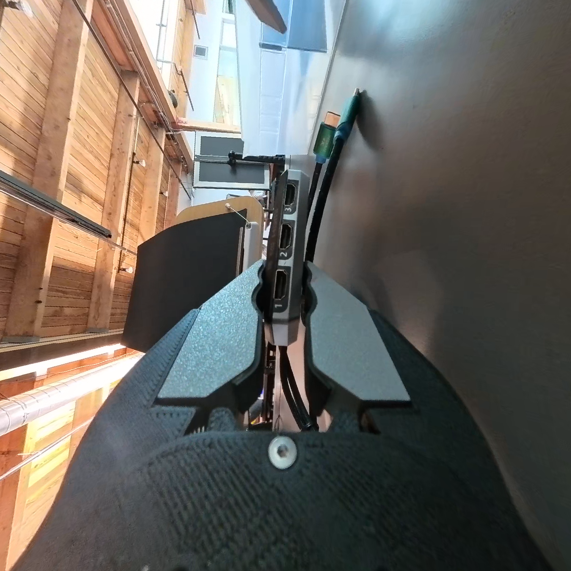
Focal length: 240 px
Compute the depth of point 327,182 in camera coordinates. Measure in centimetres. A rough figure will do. About 17 centimetres.
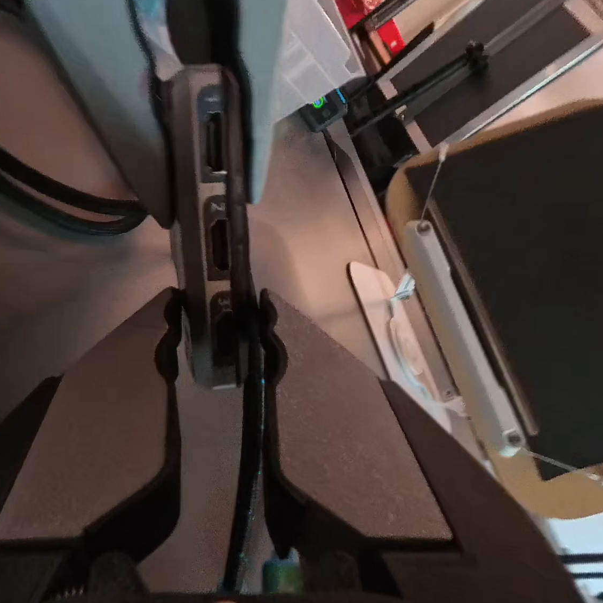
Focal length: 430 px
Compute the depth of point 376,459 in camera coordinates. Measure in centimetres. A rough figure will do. About 8 centimetres.
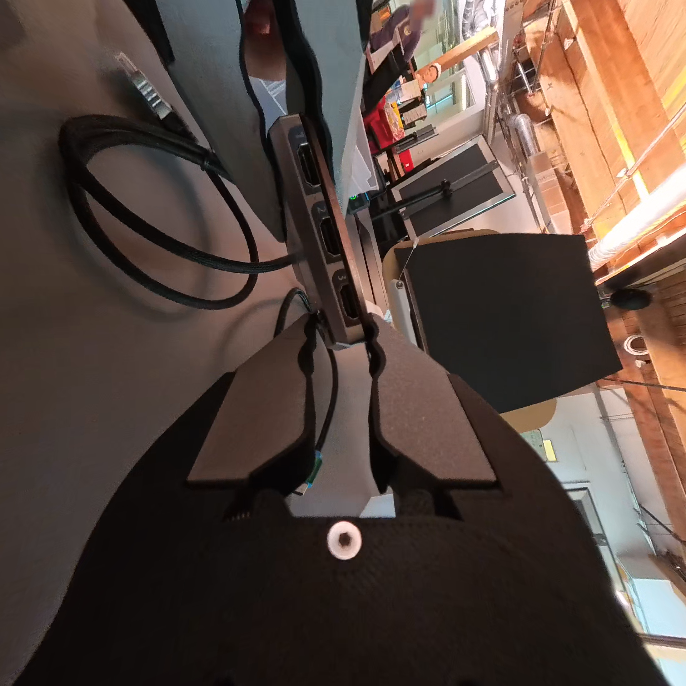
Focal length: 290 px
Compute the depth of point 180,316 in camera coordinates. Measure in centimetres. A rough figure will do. About 19 centimetres.
